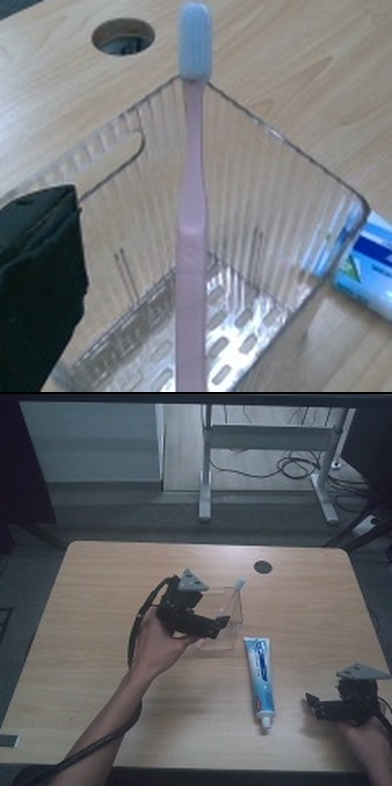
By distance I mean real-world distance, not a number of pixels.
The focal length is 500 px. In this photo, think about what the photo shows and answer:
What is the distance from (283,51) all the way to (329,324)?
0.752 feet

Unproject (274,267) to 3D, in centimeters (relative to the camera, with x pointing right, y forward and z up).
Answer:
(3.9, 23.8, -3.5)

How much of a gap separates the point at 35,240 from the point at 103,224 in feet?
0.395

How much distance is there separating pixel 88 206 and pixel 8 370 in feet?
0.389

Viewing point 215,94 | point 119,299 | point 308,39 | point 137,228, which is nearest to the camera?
point 215,94

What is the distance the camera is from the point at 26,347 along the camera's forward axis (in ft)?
0.266

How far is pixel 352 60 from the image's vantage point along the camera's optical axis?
383 mm

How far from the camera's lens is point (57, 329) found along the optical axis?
0.300 ft

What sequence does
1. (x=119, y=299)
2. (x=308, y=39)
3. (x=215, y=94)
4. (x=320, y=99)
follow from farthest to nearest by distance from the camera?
1. (x=308, y=39)
2. (x=320, y=99)
3. (x=119, y=299)
4. (x=215, y=94)

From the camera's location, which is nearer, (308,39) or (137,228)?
(137,228)

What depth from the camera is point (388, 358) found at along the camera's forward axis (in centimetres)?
23.8

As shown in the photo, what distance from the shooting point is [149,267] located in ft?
0.828

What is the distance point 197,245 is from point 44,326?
111 millimetres

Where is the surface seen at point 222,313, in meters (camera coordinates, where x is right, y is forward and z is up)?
(0.014, 0.256, -0.062)

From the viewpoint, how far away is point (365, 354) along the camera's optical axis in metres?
0.241

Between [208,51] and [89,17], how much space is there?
272 millimetres

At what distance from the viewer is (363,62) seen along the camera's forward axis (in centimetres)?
38.0

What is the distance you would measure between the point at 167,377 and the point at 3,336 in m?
0.178

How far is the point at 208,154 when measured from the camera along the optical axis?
22.0 centimetres

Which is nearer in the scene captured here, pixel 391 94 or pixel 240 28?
pixel 391 94

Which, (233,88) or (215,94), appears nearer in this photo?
(215,94)

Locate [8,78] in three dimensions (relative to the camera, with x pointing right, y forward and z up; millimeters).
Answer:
(-134, 377, 84)

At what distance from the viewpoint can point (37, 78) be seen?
377 mm
